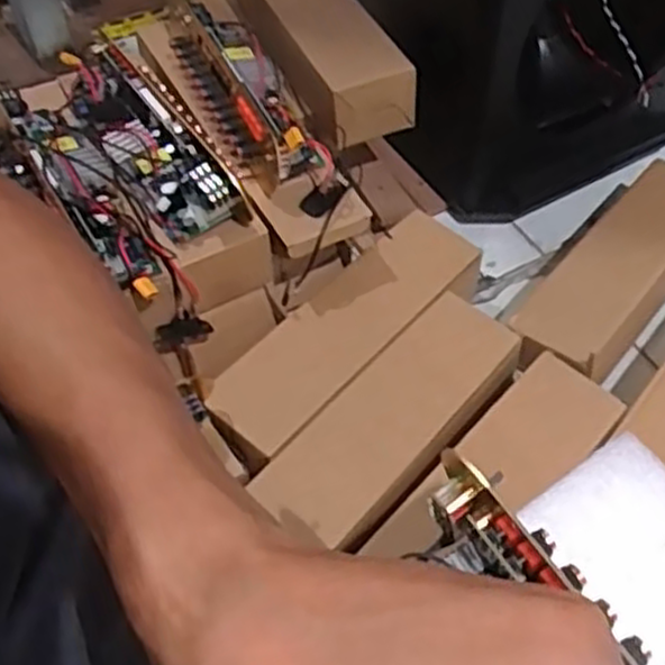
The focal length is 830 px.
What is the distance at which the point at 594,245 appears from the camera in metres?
0.836

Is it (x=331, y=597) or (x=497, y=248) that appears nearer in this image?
(x=331, y=597)

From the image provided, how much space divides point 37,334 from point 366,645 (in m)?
0.141

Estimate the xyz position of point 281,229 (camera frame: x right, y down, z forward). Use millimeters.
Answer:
(-43, -95, 760)

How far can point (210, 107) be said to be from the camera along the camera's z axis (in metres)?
0.831

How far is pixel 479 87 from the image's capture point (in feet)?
2.591

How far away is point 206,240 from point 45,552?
1.465 ft

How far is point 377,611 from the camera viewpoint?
172 millimetres

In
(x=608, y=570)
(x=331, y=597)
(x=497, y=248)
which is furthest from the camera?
(x=497, y=248)

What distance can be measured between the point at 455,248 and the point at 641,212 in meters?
0.205

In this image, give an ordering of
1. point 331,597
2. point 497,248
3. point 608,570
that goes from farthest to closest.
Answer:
1. point 497,248
2. point 608,570
3. point 331,597

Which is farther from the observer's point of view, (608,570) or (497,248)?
(497,248)

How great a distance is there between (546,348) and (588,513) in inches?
14.19

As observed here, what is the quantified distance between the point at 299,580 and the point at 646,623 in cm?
26.7

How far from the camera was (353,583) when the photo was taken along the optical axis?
17.9 cm

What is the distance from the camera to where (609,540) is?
40.1cm

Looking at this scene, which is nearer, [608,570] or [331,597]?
[331,597]

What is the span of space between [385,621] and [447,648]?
1.3cm

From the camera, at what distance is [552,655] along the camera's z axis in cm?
16.2

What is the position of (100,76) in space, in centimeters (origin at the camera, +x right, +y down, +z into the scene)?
(-21.9, -24.8, 81.5)

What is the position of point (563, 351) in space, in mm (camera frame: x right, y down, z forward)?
(216, 16, 752)

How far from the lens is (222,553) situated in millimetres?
191

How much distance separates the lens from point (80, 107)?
2.656 feet
